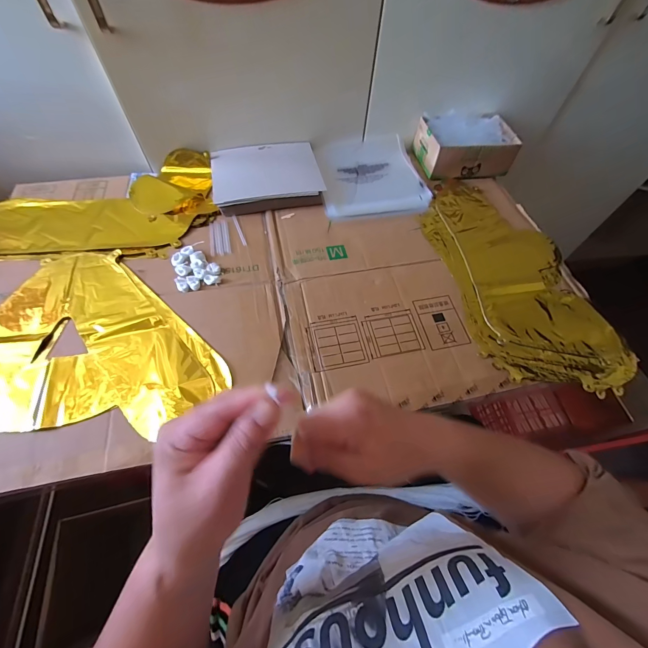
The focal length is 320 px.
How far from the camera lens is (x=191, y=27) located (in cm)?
52.1

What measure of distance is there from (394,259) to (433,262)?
0.070 m

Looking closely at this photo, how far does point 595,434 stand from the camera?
2.659 ft

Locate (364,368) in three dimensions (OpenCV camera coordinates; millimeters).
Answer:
(60, 65, 463)

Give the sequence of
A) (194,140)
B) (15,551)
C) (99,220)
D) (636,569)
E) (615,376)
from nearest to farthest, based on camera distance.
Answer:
1. (636,569)
2. (615,376)
3. (99,220)
4. (194,140)
5. (15,551)

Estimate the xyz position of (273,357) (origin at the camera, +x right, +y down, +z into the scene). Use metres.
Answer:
(-0.073, 0.048, 0.463)

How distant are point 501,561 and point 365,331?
314 millimetres

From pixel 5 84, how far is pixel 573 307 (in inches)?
47.69

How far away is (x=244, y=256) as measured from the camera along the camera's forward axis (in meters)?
0.561

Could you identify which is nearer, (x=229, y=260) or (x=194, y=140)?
(x=229, y=260)

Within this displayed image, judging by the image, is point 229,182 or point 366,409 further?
point 229,182

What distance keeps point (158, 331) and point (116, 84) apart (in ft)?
1.439

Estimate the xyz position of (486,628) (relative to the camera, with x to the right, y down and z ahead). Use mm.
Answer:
(103, 194, 200)

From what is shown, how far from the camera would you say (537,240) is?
62.0 cm

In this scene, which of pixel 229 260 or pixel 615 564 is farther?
pixel 229 260

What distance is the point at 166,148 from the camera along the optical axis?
65.4cm

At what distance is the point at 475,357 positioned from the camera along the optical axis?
482 millimetres

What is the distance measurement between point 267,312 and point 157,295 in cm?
17.6

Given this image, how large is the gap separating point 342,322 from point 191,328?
22.9 cm

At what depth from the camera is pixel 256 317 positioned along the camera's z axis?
49.7cm

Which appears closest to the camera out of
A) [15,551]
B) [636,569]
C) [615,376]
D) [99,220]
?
[636,569]

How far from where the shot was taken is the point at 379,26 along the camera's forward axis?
22.15 inches

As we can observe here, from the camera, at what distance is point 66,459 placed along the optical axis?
1.253ft
